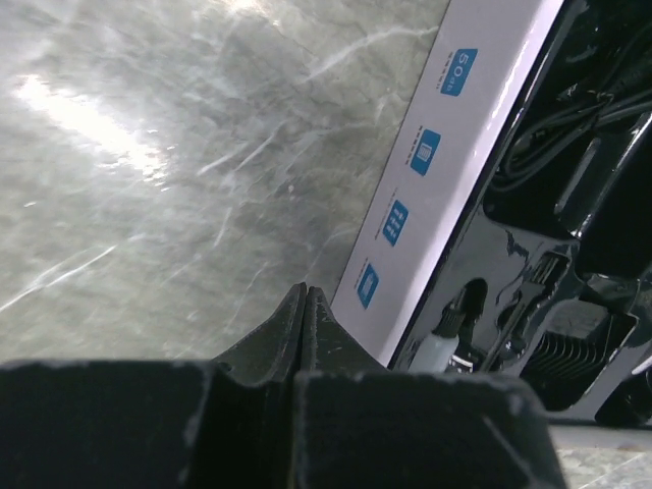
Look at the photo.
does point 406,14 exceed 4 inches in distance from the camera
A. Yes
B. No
A. Yes
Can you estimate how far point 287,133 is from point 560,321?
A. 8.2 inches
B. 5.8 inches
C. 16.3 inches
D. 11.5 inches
B. 5.8 inches
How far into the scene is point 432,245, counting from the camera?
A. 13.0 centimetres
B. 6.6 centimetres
A. 13.0 centimetres
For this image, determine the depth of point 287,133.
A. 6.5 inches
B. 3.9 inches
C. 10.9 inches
A. 6.5 inches
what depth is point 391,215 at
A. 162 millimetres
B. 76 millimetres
A. 162 millimetres
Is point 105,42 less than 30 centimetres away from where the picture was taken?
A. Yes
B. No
A. Yes
